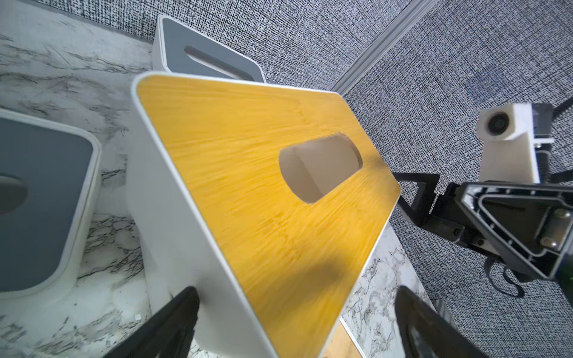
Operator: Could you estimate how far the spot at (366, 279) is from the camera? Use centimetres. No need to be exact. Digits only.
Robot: 42
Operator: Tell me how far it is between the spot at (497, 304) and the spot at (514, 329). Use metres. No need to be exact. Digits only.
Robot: 0.06
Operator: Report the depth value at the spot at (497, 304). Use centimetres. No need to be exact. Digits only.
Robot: 52
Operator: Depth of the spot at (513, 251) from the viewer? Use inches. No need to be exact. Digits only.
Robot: 5
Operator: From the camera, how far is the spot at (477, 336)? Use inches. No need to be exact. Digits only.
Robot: 22
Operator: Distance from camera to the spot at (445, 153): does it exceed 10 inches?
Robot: yes
